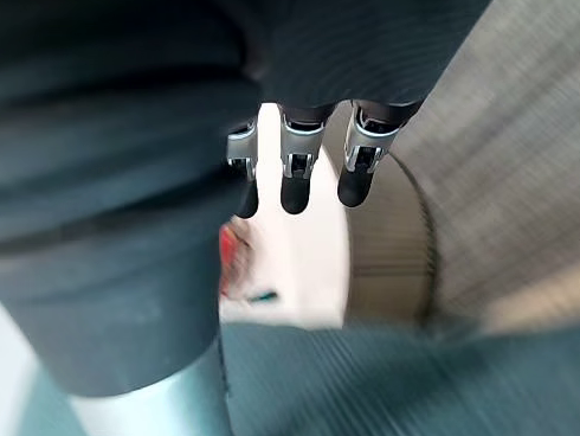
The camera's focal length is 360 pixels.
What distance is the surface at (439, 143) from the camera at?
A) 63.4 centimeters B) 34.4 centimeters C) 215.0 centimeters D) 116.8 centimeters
A
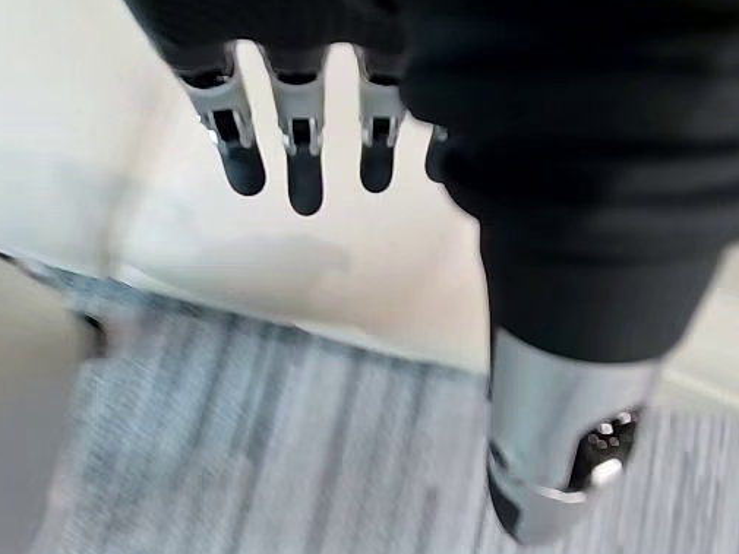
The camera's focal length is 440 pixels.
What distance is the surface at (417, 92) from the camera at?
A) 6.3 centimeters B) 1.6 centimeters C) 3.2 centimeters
A
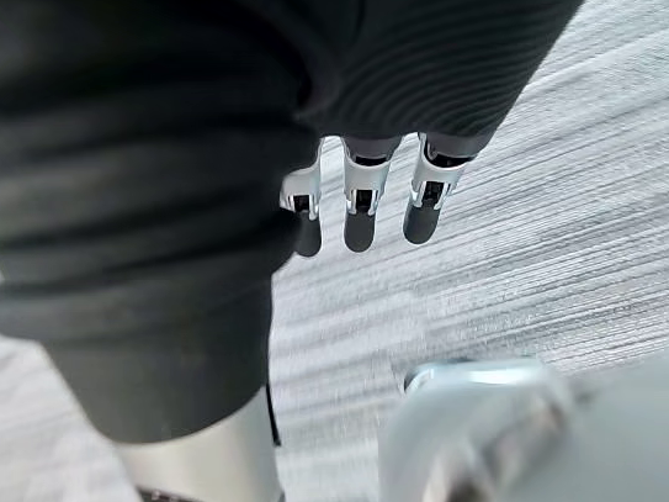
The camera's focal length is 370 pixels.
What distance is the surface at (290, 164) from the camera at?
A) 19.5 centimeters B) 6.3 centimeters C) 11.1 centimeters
B
